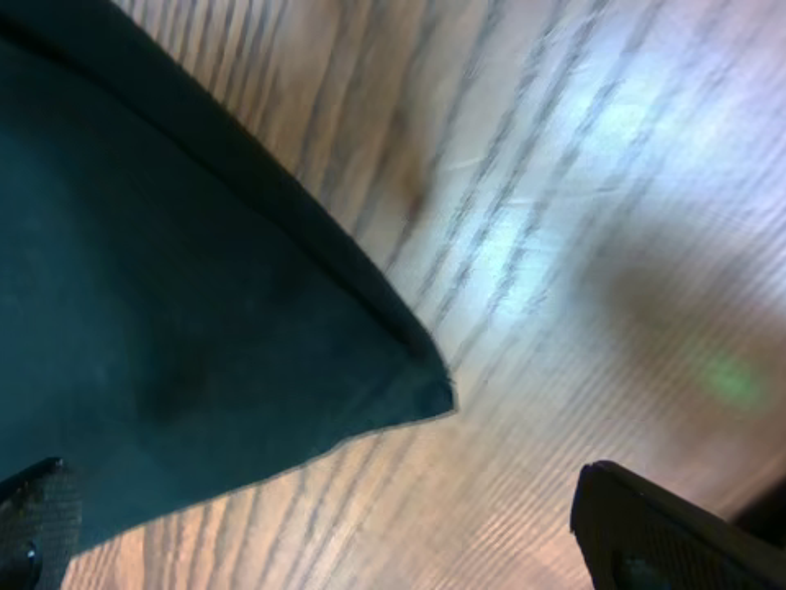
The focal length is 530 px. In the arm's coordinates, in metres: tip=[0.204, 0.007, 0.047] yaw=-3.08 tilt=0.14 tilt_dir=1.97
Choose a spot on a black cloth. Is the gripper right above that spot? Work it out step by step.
Black cloth: pixel (95, 302)
Where the gripper would land: (317, 326)
Gap right in the image ≈ -0.057 m
Gap up in the image ≈ 0.006 m
Image right, in the arm's axes = (cos(yaw), sin(yaw)) = (cos(-3.08), sin(-3.08)) = (-0.998, -0.062)
Image up, in the arm's axes = (-sin(yaw), cos(yaw)) = (0.062, -0.998)
Move = gap right × image right + gap up × image up = -0.057 × (-0.998, -0.062) + 0.006 × (0.062, -0.998) = (0.057, -0.002) m
Goal = tip + move = (0.204, 0.007) + (0.057, -0.002) = (0.261, 0.005) m
Distance to move = √(0.057² + (-0.002)²) = 0.057 m
Lined up (within 0.02 m)? 0.057 ≥ 0.02, so no
